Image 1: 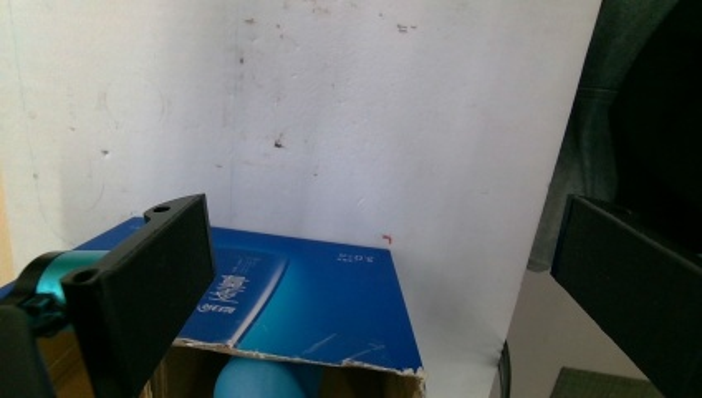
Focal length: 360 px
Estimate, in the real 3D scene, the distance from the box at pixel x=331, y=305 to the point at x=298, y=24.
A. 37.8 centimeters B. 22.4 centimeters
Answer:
B.
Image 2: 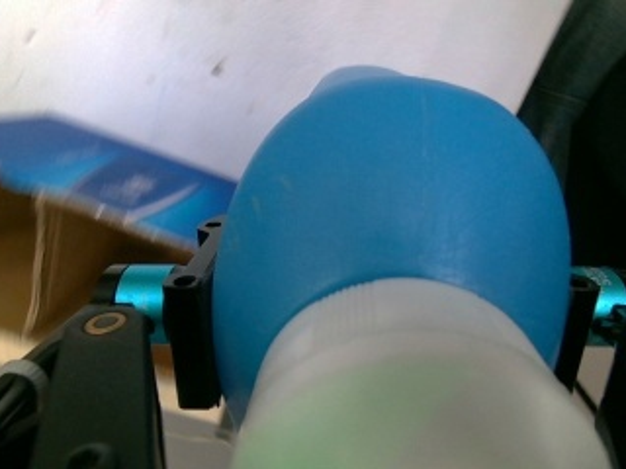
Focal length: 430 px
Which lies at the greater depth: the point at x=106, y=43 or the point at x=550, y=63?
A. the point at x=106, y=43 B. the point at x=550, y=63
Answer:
B.
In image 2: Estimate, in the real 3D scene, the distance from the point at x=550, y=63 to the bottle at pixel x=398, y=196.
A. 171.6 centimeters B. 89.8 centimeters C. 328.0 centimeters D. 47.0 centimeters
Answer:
D.
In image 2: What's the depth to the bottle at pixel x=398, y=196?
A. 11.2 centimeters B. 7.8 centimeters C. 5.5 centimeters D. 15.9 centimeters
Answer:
B.
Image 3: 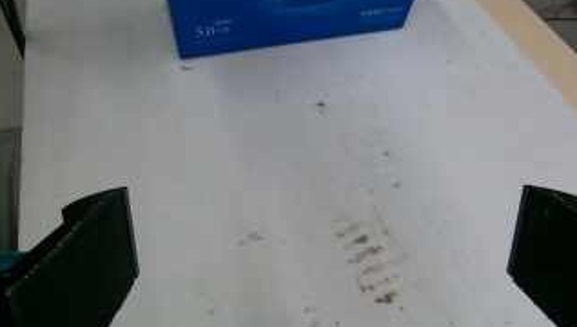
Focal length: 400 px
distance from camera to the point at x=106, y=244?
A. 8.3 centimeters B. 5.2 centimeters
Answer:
A.
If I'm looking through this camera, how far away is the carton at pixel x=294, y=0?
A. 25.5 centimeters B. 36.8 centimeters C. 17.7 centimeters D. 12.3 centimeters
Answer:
B.
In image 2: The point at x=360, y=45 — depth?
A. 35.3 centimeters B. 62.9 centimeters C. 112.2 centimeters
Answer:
A.
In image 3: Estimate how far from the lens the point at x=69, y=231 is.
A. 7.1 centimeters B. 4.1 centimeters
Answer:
A.
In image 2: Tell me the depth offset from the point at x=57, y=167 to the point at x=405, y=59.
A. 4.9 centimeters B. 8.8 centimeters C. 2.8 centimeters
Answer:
B.
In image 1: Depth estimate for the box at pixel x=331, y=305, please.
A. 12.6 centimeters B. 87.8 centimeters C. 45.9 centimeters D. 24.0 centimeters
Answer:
D.
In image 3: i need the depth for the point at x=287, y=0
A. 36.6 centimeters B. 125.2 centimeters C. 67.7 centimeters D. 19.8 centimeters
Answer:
A.
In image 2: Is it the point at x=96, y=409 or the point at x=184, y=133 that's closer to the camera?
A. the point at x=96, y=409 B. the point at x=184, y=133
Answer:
A.
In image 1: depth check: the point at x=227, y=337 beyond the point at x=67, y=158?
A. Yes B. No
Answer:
B.
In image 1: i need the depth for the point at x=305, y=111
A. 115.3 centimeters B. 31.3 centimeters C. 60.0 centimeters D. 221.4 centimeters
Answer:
B.
